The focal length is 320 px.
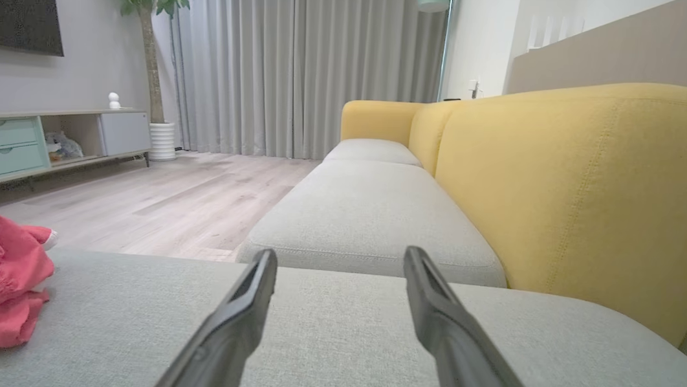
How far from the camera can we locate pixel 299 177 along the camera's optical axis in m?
2.786

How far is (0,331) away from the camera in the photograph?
0.246 m

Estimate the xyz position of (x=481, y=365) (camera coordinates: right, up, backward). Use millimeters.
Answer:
(29, -35, -62)

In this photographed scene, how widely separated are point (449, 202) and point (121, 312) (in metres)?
0.877

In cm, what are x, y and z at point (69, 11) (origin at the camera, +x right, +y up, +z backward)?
(-204.4, 136.0, -240.3)

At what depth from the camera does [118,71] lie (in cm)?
291.7

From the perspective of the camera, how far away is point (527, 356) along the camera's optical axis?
30.4 cm

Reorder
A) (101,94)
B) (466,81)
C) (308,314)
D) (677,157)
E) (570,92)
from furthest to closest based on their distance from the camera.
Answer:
(101,94), (466,81), (570,92), (677,157), (308,314)

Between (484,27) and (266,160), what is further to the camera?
(266,160)

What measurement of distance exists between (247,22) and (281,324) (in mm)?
3855

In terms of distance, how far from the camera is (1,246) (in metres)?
0.319

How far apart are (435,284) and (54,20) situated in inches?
125.07

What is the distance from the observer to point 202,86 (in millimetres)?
3700

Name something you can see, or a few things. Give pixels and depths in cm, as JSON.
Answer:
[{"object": "potted plant", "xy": [146, 10], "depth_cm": 293.8}, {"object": "low cabinet", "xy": [18, 148], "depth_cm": 175.8}]

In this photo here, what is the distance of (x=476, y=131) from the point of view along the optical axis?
1.063 meters

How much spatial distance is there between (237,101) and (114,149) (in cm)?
154.8

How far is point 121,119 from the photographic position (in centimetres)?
250.0

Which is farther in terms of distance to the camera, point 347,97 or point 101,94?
point 347,97
